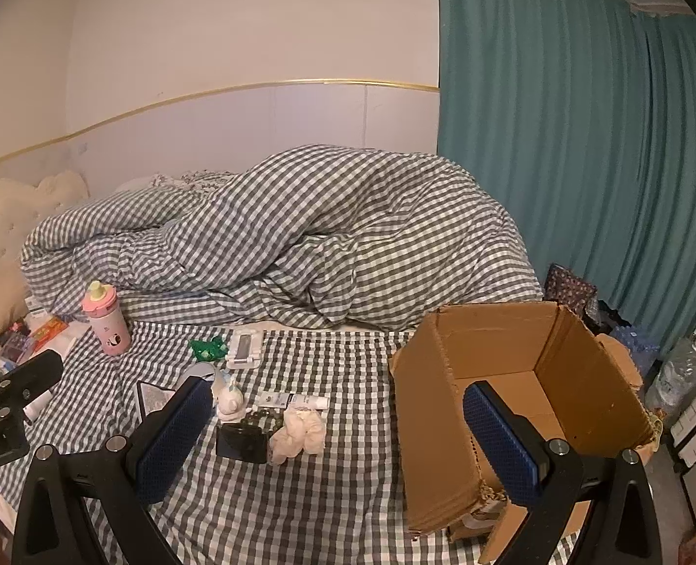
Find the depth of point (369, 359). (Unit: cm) 51.7 cm
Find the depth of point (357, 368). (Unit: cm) 50.3 cm
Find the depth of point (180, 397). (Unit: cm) 8.4 cm
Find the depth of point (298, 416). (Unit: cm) 37.0 cm
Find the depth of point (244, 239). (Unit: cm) 53.0 cm
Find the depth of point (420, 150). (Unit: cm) 125.7 cm
